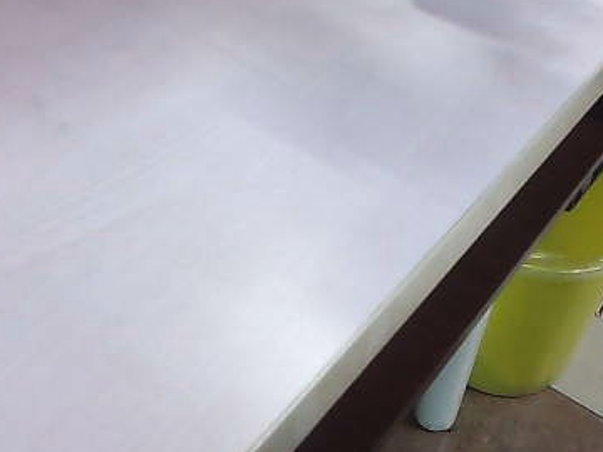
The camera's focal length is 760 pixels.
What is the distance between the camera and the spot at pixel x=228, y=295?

Approx. 0.223m

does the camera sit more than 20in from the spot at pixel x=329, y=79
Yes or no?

No

